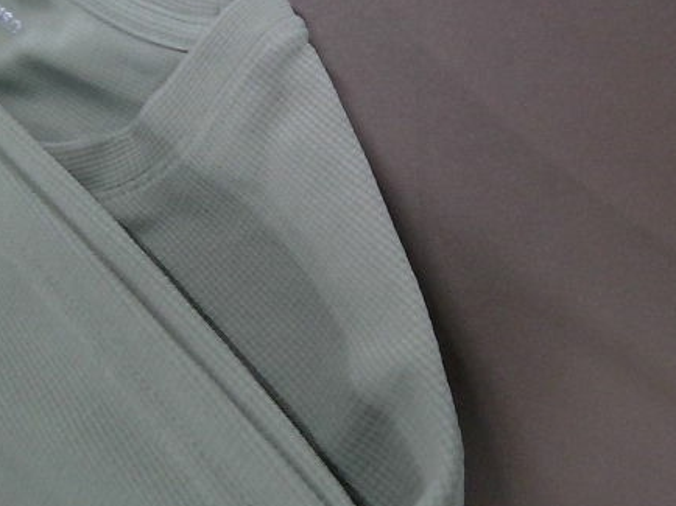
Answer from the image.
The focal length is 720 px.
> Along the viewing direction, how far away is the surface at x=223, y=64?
23 cm
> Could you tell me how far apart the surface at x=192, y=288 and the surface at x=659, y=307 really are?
14 cm
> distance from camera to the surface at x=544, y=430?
22 cm
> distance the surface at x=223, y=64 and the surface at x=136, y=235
6 cm
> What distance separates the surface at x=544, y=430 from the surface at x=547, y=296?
4 cm
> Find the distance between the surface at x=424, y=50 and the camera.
22 cm
